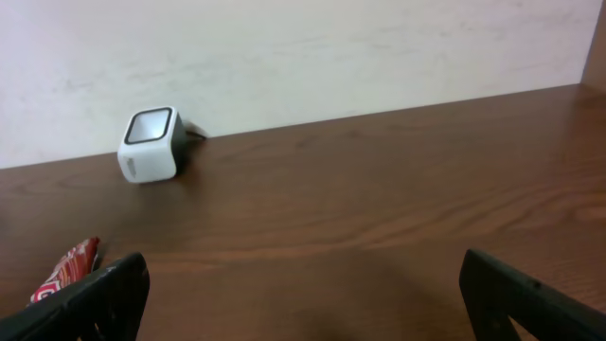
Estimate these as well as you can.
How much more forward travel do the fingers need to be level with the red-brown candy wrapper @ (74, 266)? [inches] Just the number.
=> 7.0
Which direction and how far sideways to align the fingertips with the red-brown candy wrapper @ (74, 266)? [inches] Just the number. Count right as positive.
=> -9.5
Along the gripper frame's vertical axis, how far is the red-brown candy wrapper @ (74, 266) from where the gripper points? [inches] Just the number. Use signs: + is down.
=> 6.2
